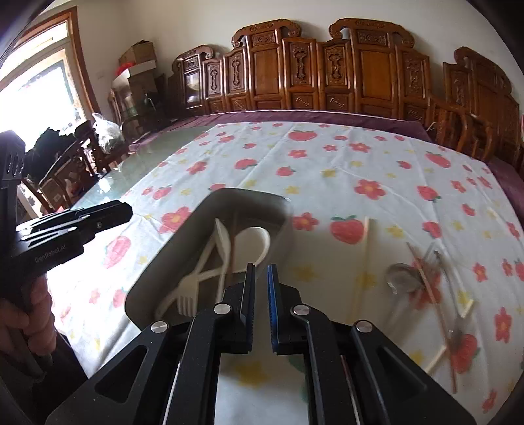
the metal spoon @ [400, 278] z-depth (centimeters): 18.3
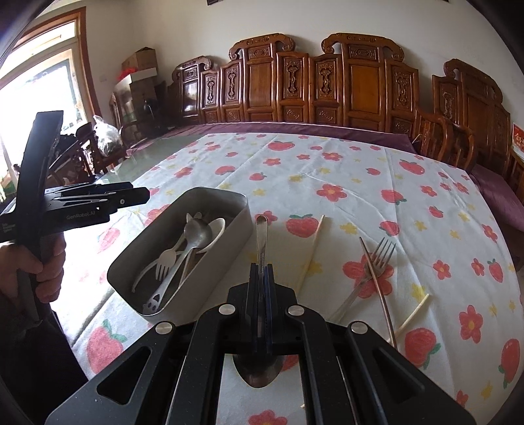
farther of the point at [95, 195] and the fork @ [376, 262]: fork @ [376, 262]
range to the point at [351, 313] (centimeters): 18.6
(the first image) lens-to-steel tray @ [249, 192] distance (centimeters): 26.3
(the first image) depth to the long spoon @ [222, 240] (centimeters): 23.3
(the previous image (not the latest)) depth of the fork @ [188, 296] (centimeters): 19.9
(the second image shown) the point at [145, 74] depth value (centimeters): 132.9
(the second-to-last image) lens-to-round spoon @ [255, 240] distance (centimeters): 23.6
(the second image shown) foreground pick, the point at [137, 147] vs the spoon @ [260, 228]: spoon @ [260, 228]
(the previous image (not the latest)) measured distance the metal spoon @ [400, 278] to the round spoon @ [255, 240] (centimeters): 17.9
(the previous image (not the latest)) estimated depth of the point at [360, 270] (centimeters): 20.8
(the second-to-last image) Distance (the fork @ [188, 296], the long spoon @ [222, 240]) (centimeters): 7.6
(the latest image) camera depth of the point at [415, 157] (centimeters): 45.4
